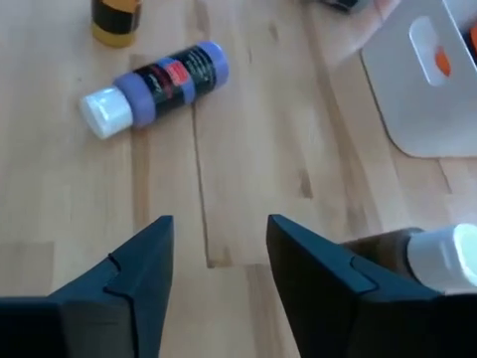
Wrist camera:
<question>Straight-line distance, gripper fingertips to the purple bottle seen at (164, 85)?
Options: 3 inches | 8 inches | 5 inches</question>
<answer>5 inches</answer>
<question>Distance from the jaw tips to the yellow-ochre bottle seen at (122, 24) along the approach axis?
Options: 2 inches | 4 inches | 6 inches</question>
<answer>6 inches</answer>
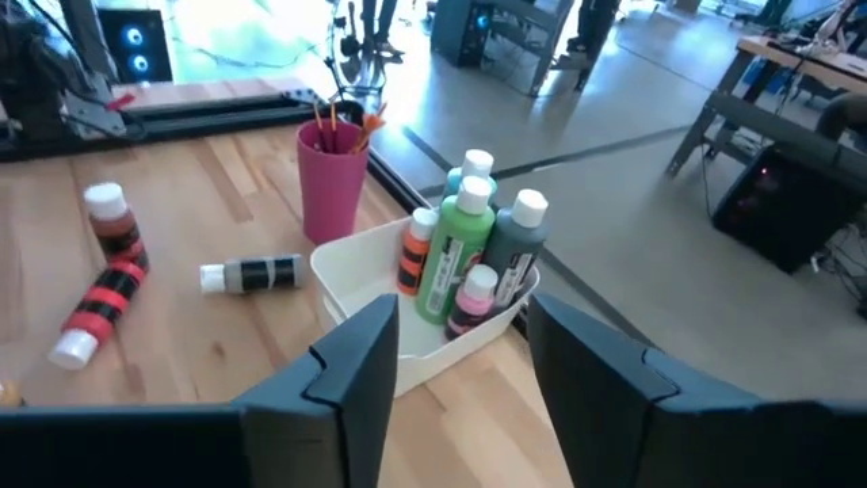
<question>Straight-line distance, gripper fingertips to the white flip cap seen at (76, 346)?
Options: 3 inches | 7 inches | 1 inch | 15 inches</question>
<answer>15 inches</answer>
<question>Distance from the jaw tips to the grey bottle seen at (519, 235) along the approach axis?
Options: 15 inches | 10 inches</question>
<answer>10 inches</answer>
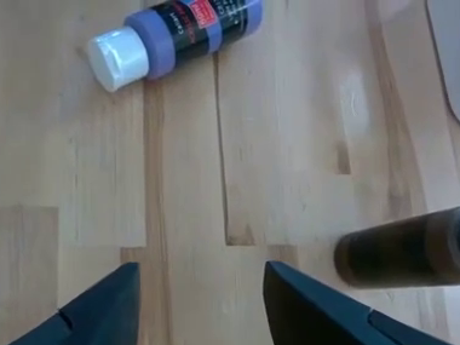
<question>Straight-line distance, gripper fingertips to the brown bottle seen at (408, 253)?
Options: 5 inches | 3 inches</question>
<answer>5 inches</answer>
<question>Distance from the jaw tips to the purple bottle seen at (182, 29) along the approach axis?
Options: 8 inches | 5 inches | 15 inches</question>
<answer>5 inches</answer>
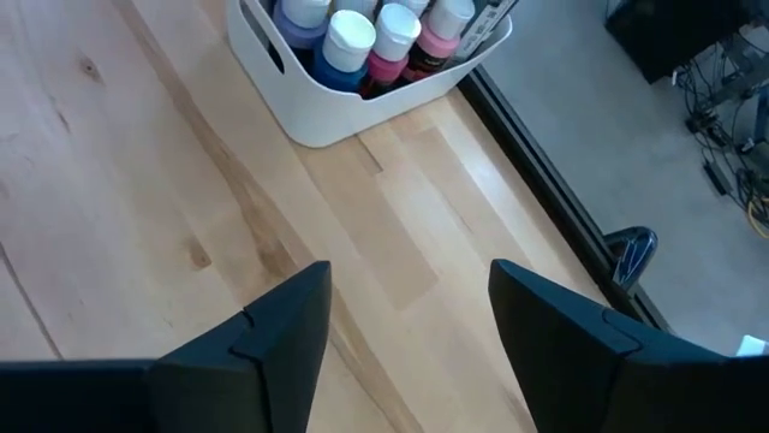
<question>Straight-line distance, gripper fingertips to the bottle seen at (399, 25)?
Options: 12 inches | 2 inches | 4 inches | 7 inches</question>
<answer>7 inches</answer>
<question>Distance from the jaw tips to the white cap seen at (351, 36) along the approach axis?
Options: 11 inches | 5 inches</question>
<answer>5 inches</answer>
